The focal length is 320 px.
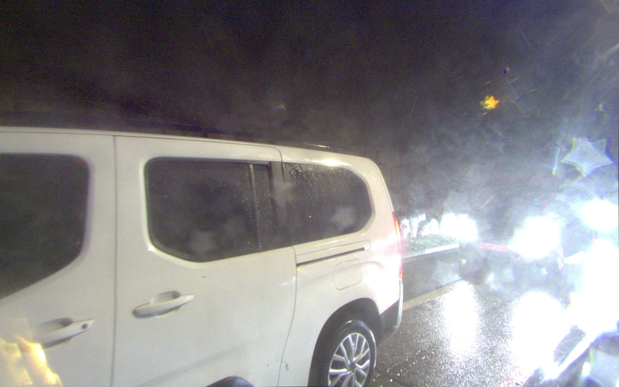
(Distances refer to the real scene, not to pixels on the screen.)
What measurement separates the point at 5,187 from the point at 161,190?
20.8 inches

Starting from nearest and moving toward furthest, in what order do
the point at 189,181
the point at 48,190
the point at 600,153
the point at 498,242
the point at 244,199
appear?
1. the point at 48,190
2. the point at 189,181
3. the point at 244,199
4. the point at 498,242
5. the point at 600,153

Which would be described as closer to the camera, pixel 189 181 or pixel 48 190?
pixel 48 190

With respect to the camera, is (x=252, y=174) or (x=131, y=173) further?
(x=252, y=174)

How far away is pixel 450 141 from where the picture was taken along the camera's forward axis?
19840mm

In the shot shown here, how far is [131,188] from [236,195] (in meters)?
0.50

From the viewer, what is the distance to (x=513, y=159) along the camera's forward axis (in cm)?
2450

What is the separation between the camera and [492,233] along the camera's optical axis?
6.28 m

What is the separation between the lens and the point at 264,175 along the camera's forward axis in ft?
6.14

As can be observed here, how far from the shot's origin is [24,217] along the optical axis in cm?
131

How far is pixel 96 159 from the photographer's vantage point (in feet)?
4.31

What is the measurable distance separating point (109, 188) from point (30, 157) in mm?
284

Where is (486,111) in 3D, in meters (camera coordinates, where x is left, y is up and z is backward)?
(-12.72, 5.33, -22.49)

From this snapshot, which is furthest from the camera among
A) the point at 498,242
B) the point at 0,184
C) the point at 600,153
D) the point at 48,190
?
the point at 600,153

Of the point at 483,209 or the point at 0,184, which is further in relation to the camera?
the point at 483,209

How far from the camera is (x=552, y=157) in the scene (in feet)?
96.0

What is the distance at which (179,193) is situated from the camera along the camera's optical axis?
155 centimetres

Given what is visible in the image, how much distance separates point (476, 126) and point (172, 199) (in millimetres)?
23501

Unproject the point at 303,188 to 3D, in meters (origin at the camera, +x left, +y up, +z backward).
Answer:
(0.01, 0.01, -2.03)

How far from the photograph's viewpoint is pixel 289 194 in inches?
77.6

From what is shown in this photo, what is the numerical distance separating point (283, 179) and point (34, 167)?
1144mm

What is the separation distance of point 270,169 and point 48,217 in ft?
3.47

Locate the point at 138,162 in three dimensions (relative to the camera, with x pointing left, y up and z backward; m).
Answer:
(0.74, 0.12, -1.41)
